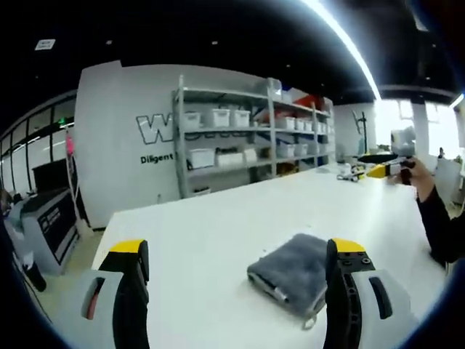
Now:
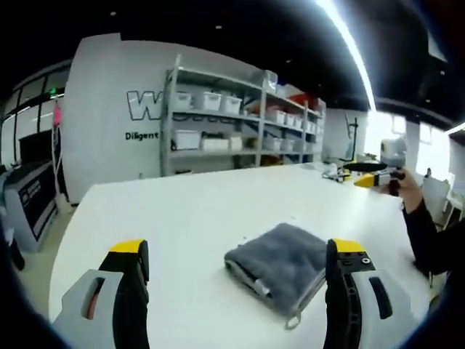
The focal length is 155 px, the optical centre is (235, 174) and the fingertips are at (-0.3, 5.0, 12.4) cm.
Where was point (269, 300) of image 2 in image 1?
[286, 305]
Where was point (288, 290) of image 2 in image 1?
[302, 295]
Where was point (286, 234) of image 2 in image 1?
[302, 244]
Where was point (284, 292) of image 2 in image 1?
[299, 297]
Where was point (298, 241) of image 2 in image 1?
[313, 249]
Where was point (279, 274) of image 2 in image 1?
[295, 281]
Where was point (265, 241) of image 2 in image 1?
[281, 253]
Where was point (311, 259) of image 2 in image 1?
[323, 265]
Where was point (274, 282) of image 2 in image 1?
[290, 289]
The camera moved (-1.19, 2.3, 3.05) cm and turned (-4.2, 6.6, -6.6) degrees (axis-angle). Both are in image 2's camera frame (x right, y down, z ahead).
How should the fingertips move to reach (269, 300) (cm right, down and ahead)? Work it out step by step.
Same point in image 1: (286, 305)
Lens distortion: too large to triangulate
Depth ≈ 17.2 cm
Right of the camera ≈ 5.2 cm
Down from the camera ≈ 19.2 cm
From the fingertips = (right, down, depth) − fingertips = (5.2, 19.2, 17.2) − (-0.3, 5.0, 12.4) = (5.5, 14.2, 4.8) cm
Would closing now pinch that exact spot? no
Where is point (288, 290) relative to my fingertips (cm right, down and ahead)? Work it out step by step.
Same point in image 1: (302, 295)
Lens distortion: too large to triangulate
Depth ≈ 17.4 cm
Right of the camera ≈ 8.0 cm
Down from the camera ≈ 17.6 cm
From the fingertips = (right, down, depth) − fingertips = (8.0, 17.6, 17.4) − (-0.3, 5.0, 12.4) = (8.3, 12.6, 5.0) cm
Would closing now pinch that exact spot? no
